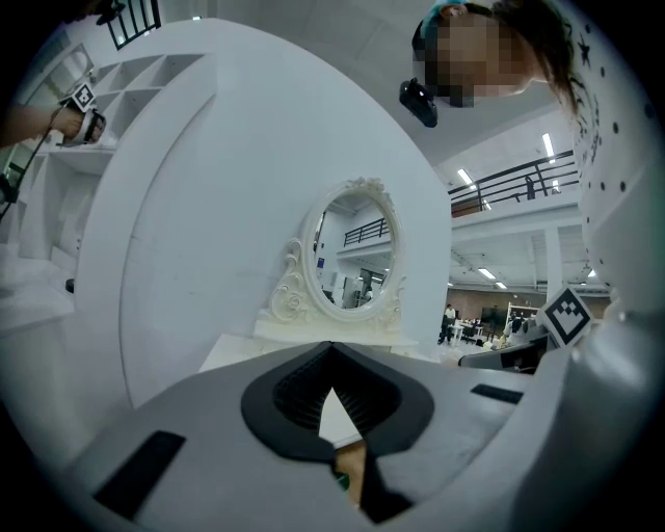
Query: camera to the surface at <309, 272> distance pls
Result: Roughly 59.9 cm from the viewpoint.
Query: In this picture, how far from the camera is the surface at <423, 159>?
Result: The depth is 103.0 cm.
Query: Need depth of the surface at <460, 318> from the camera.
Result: Looks like 512.9 cm.
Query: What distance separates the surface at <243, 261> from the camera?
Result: Around 55.1 cm.
